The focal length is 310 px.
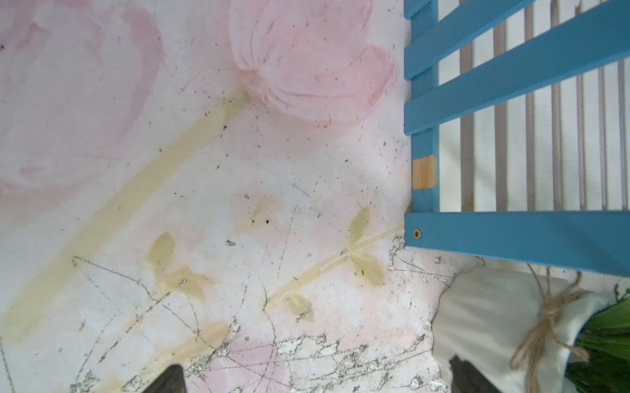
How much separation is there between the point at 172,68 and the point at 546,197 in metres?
0.267

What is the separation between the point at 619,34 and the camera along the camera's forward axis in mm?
105

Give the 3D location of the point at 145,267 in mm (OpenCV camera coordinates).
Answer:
(-83, 33, 154)

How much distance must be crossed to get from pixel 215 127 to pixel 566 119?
26.8cm

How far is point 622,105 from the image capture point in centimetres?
27.8

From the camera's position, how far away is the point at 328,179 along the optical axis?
191 mm

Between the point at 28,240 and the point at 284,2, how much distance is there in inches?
6.82

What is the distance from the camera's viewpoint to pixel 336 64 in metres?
0.197

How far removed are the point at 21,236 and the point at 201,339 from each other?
0.091m

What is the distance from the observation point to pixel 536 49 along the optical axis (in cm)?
13.0

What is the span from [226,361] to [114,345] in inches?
2.10

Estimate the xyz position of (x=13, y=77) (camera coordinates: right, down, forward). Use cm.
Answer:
(-13.3, -4.9, 14.1)

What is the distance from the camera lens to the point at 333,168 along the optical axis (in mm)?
193

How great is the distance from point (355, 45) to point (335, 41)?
1.4 cm

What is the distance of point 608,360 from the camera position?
152mm

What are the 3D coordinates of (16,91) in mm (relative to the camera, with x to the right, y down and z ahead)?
(-132, -44, 141)

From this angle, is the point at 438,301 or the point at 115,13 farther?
the point at 438,301

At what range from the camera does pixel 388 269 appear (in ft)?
0.664

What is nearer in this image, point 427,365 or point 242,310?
point 242,310

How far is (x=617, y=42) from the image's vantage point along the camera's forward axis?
4.14 inches

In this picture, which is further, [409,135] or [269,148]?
[409,135]
